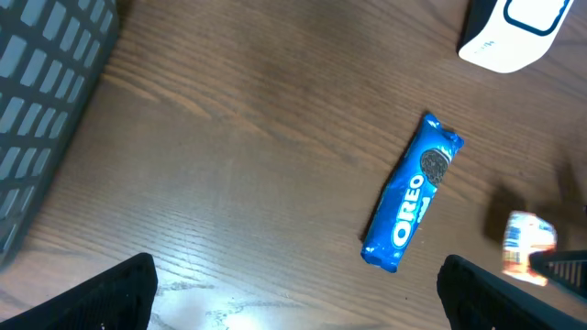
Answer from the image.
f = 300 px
Input: depth from camera for the spot at column 144, row 64
No need to be exact.
Output: 0.33 meters
Input: Camera-to-spot at column 452, row 173 range? No need to be exact.
Output: 0.39 meters
Input: What's the distance from my viewpoint to the spot at column 67, row 185? No need to be exact.
Output: 0.32 meters
Input: Depth estimate for the spot at column 62, row 249, please. No need to be exact.
Output: 0.32 meters
Input: What is the distance between the camera and the spot at column 207, row 176? No need to be exact.
Output: 0.34 meters
Input: How far is the spot at column 124, row 213 from where the picture was taken? No need to be exact.
Output: 0.33 meters
Input: How far does the spot at column 337, row 211 lie from the point of view of this shot? No need to be exact.
Output: 0.37 meters
